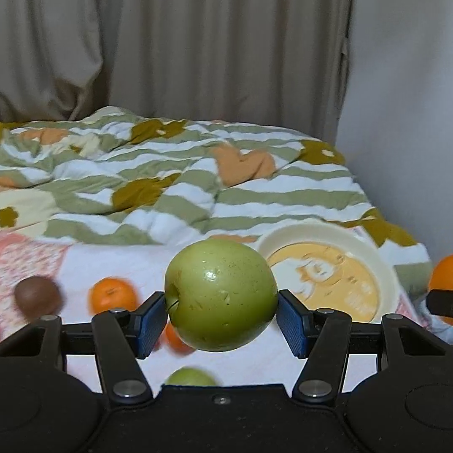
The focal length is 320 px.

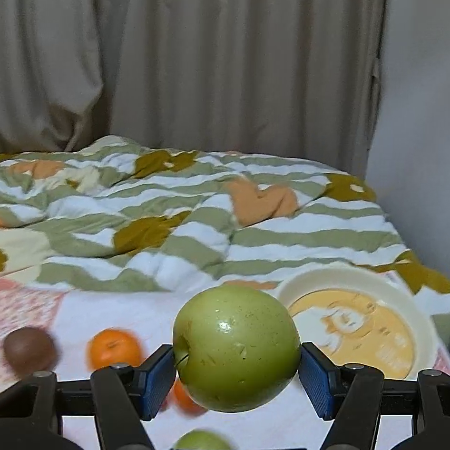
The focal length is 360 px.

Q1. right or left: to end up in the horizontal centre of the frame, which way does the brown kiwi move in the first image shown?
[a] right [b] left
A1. a

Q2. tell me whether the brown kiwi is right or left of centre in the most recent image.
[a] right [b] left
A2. b

